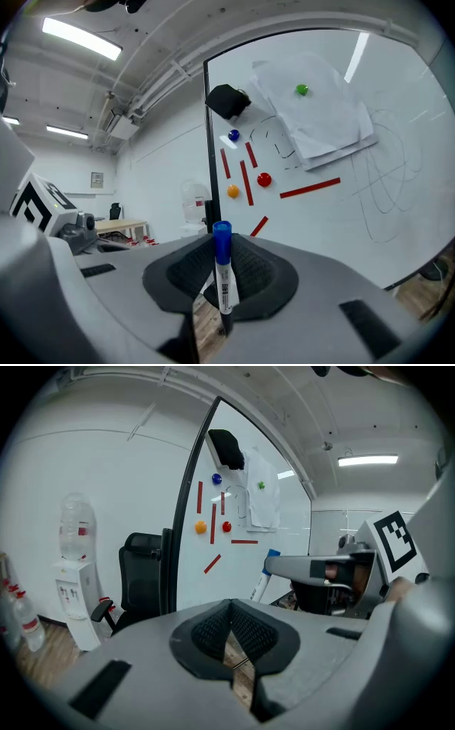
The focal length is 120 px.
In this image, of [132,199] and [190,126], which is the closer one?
[190,126]

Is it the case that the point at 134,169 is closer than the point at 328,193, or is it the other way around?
the point at 328,193

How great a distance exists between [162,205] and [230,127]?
6.351 ft

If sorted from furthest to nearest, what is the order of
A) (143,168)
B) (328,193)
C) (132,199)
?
(132,199), (143,168), (328,193)

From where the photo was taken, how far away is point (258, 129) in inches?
10.02

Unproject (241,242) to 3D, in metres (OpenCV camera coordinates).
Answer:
(0.012, 0.050, 0.088)

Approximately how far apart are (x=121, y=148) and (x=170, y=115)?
2848 mm

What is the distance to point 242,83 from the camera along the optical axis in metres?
0.28

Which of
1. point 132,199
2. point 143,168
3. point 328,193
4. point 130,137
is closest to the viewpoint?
point 328,193

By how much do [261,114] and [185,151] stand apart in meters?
1.56

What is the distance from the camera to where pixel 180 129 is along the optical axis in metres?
1.70

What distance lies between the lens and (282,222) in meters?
0.23

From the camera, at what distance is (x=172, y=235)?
1.64m

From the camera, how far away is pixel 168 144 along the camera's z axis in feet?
6.00

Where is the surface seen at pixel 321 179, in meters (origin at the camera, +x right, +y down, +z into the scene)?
(0.188, -0.004, 0.196)

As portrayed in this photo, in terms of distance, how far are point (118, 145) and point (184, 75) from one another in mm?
3804

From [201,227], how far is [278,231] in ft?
3.57

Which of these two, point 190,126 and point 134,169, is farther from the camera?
point 134,169

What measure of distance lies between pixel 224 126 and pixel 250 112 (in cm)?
7.7

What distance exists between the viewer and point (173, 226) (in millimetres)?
1625

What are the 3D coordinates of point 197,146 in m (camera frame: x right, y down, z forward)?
(-0.423, -0.493, 1.521)

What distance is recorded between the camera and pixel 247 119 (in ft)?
0.88

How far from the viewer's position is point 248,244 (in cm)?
8.3
